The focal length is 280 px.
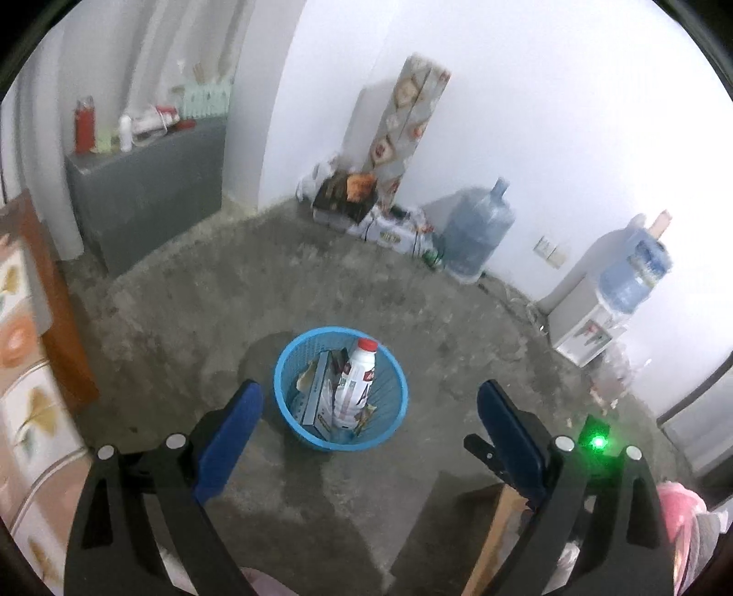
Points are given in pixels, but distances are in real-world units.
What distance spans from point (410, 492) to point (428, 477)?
6.7 cm

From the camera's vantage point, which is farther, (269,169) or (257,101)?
(269,169)

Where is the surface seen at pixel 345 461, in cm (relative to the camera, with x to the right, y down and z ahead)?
(-5.1, 36.2, 60.8)

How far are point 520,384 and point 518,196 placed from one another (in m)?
0.835

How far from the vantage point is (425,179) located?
1.241 meters

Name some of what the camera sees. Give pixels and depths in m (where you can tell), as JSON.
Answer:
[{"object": "water dispenser", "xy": [609, 297]}, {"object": "large water jug", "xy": [477, 233]}, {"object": "flat white cable box", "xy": [316, 394]}, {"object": "blue mesh waste basket", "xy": [293, 367]}, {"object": "red cap", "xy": [367, 345], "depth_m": 0.562}, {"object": "grey cabinet", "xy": [147, 192], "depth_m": 0.625}]

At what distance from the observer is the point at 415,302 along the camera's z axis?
1.052 meters

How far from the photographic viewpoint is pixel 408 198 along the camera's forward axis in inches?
52.75

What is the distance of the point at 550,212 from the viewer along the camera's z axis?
42.19 inches

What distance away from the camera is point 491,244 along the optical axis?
113.8 centimetres

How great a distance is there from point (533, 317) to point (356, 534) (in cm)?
129.3

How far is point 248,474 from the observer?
0.511 meters

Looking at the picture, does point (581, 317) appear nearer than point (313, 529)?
No

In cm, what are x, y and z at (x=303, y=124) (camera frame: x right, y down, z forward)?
(-26.8, -78.1, 97.9)

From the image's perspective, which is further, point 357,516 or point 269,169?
point 269,169

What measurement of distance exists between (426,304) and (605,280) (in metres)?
0.927

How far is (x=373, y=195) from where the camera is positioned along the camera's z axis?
108.6cm

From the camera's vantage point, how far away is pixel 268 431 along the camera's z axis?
59.5 cm
